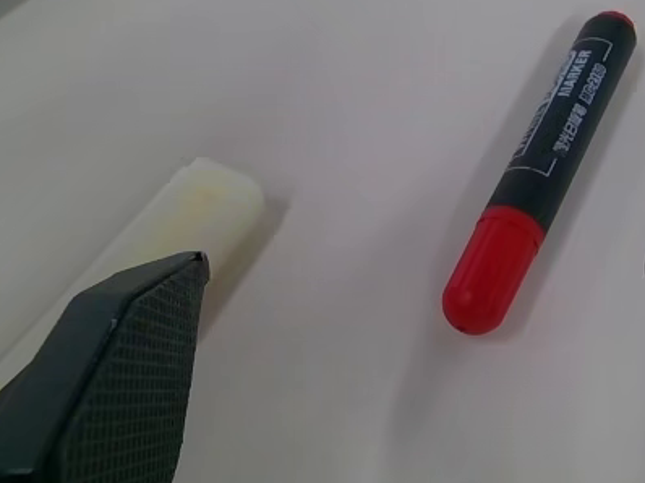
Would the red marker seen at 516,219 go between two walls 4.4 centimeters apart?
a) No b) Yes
b) Yes
